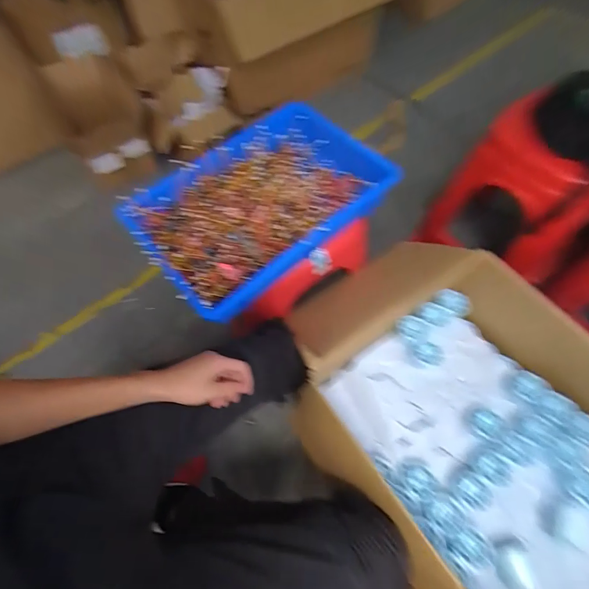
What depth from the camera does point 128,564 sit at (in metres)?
0.366

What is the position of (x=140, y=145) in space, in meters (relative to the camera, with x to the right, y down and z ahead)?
(-0.522, -0.504, 1.220)

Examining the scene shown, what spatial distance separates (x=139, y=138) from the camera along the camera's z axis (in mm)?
1217

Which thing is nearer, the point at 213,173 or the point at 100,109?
the point at 213,173

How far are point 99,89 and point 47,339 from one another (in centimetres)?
84.6

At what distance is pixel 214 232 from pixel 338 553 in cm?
51.0

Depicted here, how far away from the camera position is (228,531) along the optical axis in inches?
18.95

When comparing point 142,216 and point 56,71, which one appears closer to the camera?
point 142,216

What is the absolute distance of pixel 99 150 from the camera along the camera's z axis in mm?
1228

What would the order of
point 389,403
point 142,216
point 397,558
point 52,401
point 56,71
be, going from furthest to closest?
point 56,71 > point 389,403 > point 142,216 > point 397,558 > point 52,401

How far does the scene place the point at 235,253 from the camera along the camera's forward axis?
2.088 feet

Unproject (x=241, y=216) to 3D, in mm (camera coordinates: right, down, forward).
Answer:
(-96, -139, 644)

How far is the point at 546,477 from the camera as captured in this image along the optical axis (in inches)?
25.89

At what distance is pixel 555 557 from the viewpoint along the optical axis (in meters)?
0.597

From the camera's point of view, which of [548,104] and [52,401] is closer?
[52,401]

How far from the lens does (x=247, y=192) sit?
0.658m

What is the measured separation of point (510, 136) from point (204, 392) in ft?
2.930

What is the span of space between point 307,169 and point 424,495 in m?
0.635

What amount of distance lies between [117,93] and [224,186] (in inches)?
33.69

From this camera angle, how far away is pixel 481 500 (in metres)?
0.609

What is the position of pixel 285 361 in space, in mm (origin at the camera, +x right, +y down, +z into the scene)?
(-15, 112, 598)

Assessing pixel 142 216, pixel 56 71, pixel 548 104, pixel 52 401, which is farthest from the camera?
pixel 56 71

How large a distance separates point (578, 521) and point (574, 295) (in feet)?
1.602
